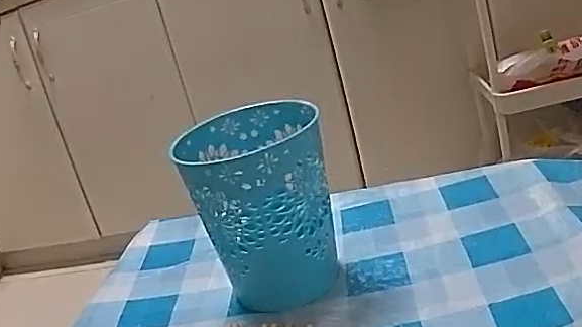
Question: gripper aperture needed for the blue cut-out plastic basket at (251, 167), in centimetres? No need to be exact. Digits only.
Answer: 11

